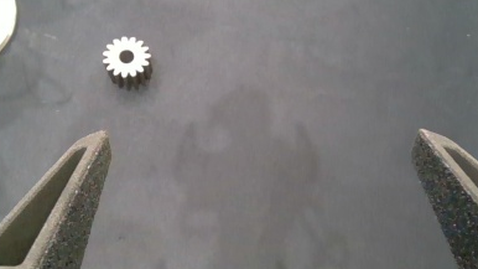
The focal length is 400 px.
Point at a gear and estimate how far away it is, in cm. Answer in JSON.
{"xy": [126, 56], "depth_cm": 37.6}
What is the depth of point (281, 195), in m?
0.368
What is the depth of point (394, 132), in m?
0.394
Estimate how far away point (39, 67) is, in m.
0.386
